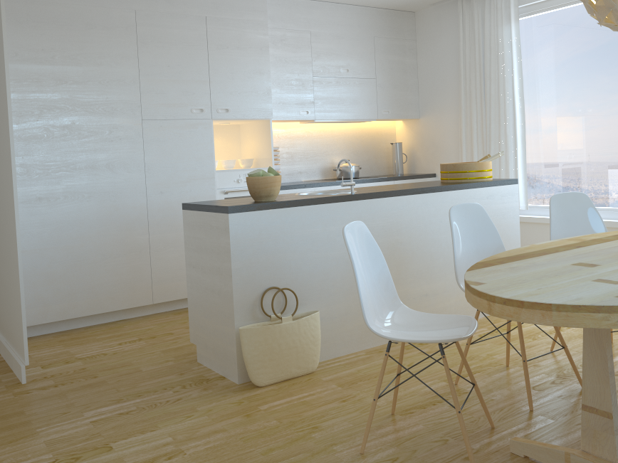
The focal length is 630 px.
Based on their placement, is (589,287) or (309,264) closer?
(589,287)

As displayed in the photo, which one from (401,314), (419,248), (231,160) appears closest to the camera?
(401,314)

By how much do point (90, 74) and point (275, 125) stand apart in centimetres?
208

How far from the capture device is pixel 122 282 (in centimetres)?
484

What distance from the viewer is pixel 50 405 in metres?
3.24

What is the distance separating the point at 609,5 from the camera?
96.2 inches

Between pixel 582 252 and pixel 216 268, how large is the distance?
1.84m

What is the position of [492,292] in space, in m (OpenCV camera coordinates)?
(0.58, 0.19, 2.01)

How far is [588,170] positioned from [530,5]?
5.19 ft

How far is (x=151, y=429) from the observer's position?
2893mm

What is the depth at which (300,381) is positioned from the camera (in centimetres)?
341

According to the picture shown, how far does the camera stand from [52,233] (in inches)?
178

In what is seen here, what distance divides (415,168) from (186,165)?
2.87m

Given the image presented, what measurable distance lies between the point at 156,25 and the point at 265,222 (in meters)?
2.32

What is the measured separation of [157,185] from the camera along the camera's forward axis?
16.2 ft

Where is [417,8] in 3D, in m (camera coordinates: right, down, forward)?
(1.15, -2.36, 6.52)

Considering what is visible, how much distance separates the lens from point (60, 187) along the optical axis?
4526 mm

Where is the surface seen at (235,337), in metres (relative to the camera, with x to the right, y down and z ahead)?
(-0.39, 0.56, 3.39)

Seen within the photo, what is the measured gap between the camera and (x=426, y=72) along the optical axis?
21.8 feet

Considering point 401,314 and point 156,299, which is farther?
point 156,299

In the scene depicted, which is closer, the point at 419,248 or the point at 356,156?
the point at 419,248

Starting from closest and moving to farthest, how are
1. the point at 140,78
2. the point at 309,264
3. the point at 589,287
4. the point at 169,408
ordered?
the point at 589,287, the point at 169,408, the point at 309,264, the point at 140,78

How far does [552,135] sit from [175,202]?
3364mm
